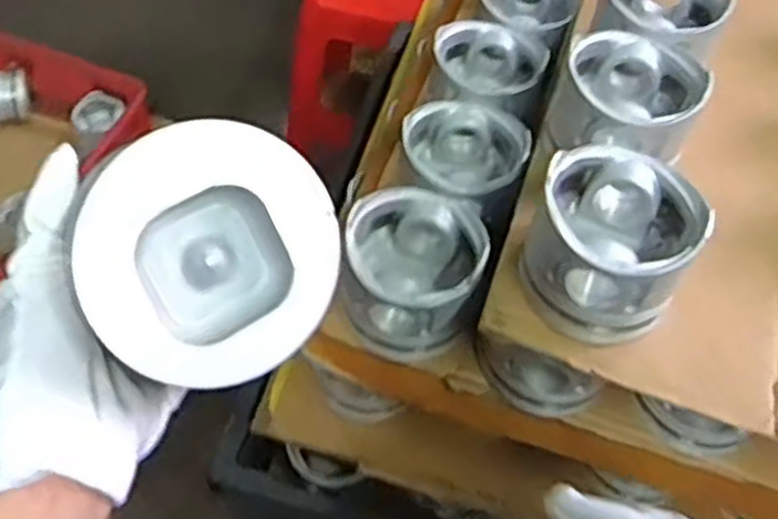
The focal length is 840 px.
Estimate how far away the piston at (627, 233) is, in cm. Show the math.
Opposite edges: (651, 158), (563, 331)
Real size ≈ 12.8 cm
Apparent size = √((651 - 563)² + (331 - 158)²) = 194 px
Depth = focal length × real size / apparent size = 840 × 12.8 / 194 = 55.4 cm
